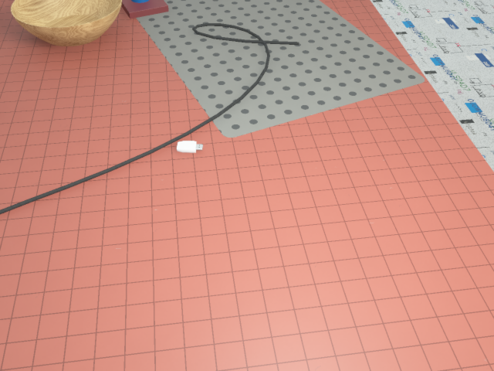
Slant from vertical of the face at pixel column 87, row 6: 43°
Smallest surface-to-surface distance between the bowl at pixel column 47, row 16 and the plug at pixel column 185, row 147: 23.3 cm
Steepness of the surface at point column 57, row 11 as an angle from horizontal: 46°
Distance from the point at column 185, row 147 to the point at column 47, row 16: 36.2 cm
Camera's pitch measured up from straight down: 47°
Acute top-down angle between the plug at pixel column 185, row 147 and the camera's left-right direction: 2°
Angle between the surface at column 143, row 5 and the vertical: 87°
